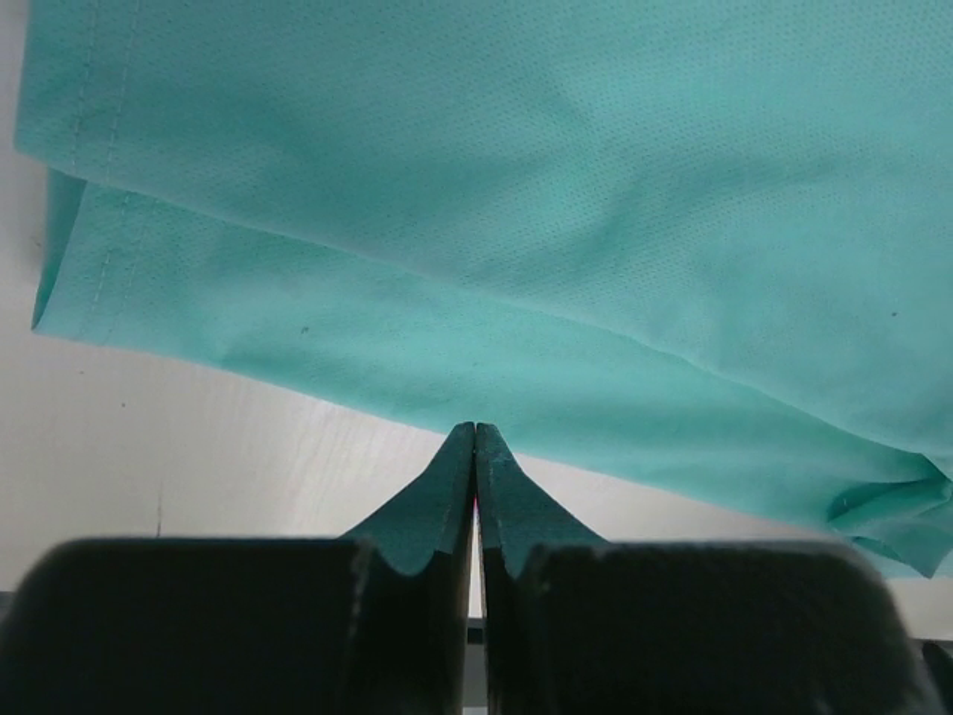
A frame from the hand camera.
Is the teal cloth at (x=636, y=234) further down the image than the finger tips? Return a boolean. false
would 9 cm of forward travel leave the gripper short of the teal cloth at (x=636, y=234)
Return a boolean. false
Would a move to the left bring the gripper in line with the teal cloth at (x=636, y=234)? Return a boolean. false
